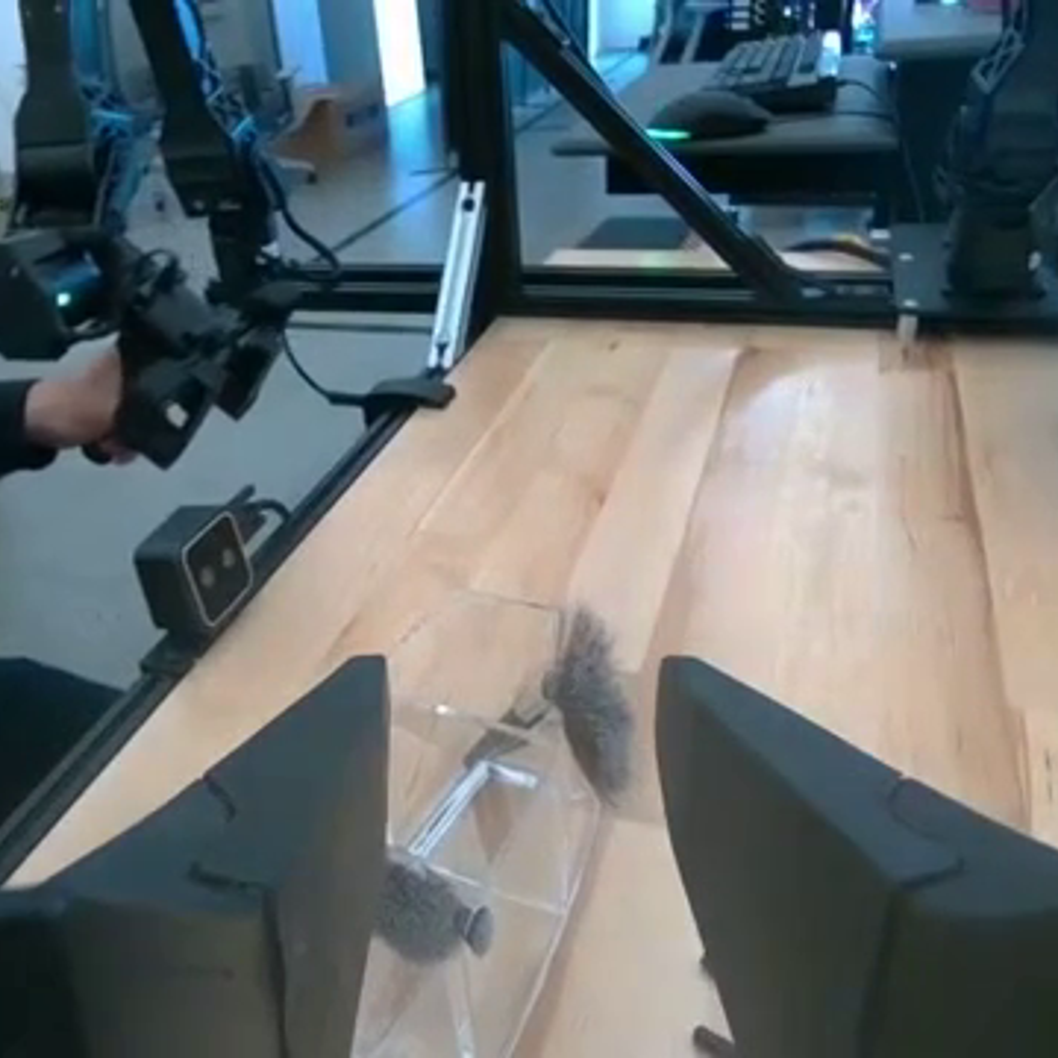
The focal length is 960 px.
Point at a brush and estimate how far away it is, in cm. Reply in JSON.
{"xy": [427, 921], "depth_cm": 19.0}
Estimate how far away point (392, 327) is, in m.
0.836
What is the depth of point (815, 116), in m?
1.008
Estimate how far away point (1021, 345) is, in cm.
63.4
